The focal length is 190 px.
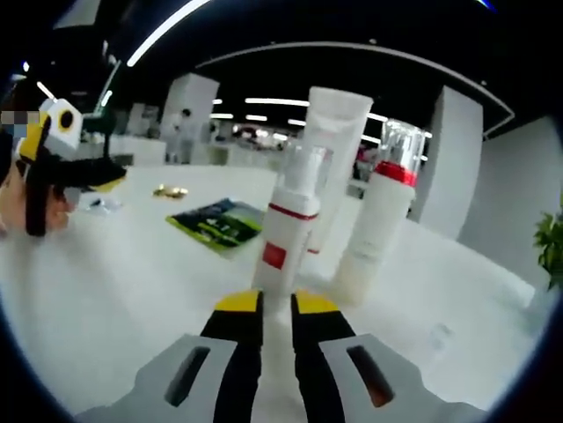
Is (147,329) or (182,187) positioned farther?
(182,187)

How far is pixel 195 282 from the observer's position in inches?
5.81

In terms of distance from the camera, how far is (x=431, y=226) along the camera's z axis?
1660mm

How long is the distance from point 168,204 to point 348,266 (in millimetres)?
291

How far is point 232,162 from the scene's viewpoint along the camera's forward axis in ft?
9.554

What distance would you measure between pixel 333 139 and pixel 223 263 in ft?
0.527

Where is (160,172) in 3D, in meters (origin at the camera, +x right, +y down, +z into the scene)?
(-0.360, -0.117, 0.477)

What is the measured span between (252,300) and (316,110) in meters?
0.162

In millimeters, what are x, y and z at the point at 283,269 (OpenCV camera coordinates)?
(3, 36, 113)

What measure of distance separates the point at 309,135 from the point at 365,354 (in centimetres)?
16.4

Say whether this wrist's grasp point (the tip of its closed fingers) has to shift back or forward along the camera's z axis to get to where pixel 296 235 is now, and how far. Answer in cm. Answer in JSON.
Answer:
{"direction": "back", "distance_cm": 2.2}

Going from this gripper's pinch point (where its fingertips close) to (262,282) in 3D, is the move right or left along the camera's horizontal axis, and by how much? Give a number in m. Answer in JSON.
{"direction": "left", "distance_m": 0.023}

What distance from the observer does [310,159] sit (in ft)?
0.337

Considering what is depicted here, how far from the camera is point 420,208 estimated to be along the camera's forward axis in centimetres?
181.4

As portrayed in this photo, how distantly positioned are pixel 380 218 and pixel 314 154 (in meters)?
0.075

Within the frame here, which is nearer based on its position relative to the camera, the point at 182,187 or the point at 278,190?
the point at 278,190

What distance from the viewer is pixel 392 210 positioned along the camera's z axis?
125 millimetres

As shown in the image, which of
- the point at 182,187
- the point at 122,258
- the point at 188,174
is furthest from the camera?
the point at 188,174

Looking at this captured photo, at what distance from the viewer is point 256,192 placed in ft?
1.628

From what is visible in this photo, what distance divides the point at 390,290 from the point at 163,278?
25.8 cm

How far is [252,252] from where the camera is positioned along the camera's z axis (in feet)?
0.701

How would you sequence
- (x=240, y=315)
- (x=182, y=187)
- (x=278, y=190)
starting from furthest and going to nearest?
(x=182, y=187)
(x=278, y=190)
(x=240, y=315)

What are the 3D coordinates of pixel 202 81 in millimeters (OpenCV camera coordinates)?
(-1761, -2983, 3290)

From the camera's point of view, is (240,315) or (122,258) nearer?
(240,315)

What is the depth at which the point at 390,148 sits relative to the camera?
128 mm

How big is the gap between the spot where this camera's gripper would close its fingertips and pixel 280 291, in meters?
0.014

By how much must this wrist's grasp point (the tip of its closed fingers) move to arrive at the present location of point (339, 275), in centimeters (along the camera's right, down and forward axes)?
(4.4, 0.4, 3.0)
